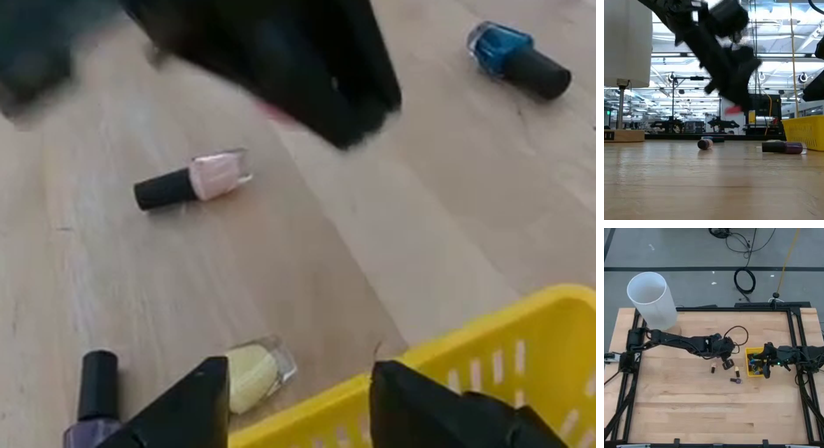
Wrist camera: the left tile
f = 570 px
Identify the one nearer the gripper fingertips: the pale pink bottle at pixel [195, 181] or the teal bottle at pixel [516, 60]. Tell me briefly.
The closer one is the pale pink bottle.
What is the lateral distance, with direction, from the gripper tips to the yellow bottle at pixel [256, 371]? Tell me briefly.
Something like 0.2 inches to the left.
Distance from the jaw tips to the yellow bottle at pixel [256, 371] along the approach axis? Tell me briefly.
Looks like 3.6 inches.
